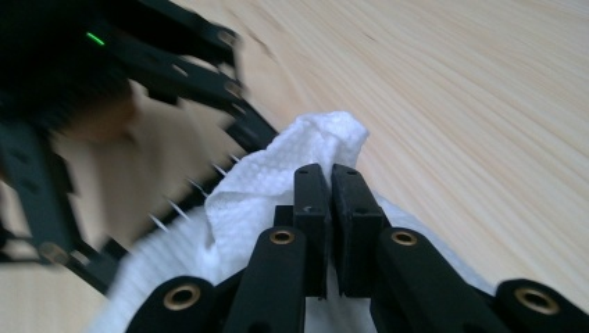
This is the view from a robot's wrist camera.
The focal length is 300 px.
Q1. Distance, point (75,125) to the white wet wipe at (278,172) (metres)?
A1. 0.100 metres

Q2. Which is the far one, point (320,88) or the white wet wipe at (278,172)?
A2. point (320,88)

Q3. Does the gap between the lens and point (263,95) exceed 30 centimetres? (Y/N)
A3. N

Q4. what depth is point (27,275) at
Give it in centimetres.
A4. 14.8 centimetres

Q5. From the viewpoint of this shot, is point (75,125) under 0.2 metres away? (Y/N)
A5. Y

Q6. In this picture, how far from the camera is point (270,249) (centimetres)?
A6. 6.4 centimetres

